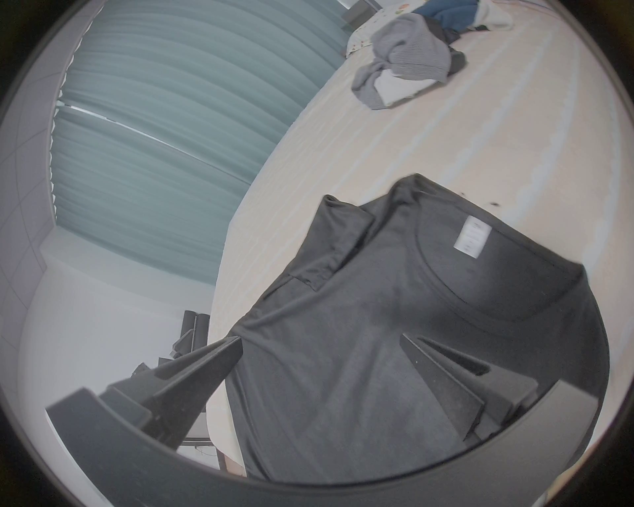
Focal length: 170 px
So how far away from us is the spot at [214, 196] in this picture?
141.7 centimeters
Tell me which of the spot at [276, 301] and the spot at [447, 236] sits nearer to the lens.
The spot at [447, 236]
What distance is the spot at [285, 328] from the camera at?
26.6 centimeters
